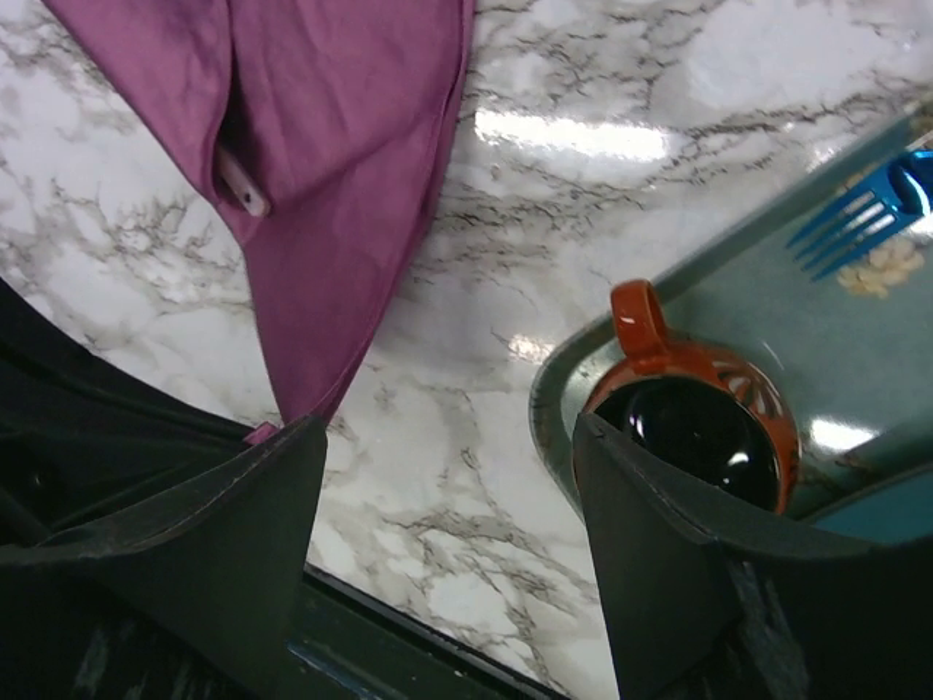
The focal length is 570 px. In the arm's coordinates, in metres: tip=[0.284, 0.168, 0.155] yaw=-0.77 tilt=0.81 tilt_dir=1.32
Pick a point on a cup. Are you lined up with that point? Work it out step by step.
Cup: at (685, 397)
Going straight down, the gripper lands at: (584, 347)
Error right in the image ~ 0.048 m
Error up in the image ~ -0.008 m
Image right, in the arm's axes = (cos(yaw), sin(yaw)) = (cos(-0.77), sin(-0.77)) = (0.718, -0.696)
Image up, in the arm's axes = (-sin(yaw), cos(yaw)) = (0.696, 0.718)
Move = error right * image right + error up * image up = 0.048 * (0.718, -0.696) + (-0.008) * (0.696, 0.718) = (0.029, -0.039) m
New position = tip + move = (0.284, 0.168) + (0.029, -0.039) = (0.313, 0.129) m
Distance to move = sqrt(0.029**2 + (-0.039)**2) = 0.049 m
Lined up (within 0.02 m)? 0.049 >= 0.02, so no
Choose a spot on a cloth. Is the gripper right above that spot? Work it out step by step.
Cloth: at (328, 98)
Going straight down, the gripper lands at: (584, 347)
Error right in the image ~ -0.143 m
Error up in the image ~ 0.123 m
Image right, in the arm's axes = (cos(yaw), sin(yaw)) = (cos(-0.77), sin(-0.77)) = (0.718, -0.696)
Image up, in the arm's axes = (-sin(yaw), cos(yaw)) = (0.696, 0.718)
Move = error right * image right + error up * image up = -0.143 * (0.718, -0.696) + 0.123 * (0.696, 0.718) = (-0.017, 0.188) m
New position = tip + move = (0.284, 0.168) + (-0.017, 0.188) = (0.267, 0.356) m
Distance to move = sqrt((-0.017)**2 + 0.188**2) = 0.189 m
Lined up (within 0.02 m)? 0.189 >= 0.02, so no
